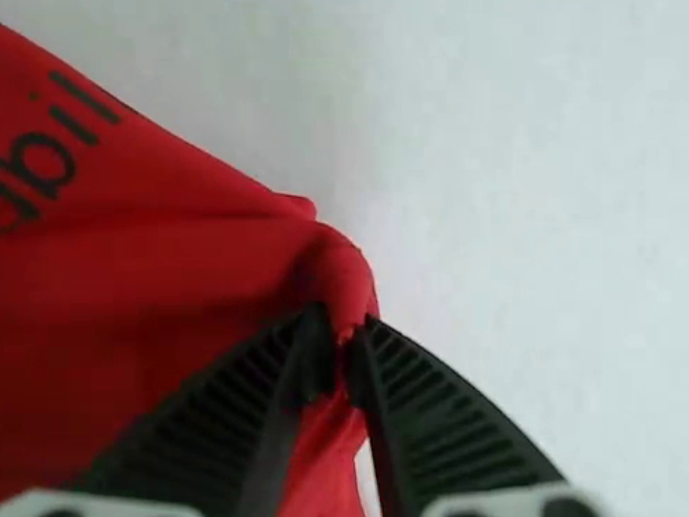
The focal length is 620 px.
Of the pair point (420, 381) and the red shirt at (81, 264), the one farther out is the red shirt at (81, 264).
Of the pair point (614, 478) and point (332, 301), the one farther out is point (614, 478).
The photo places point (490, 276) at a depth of 162 millimeters.
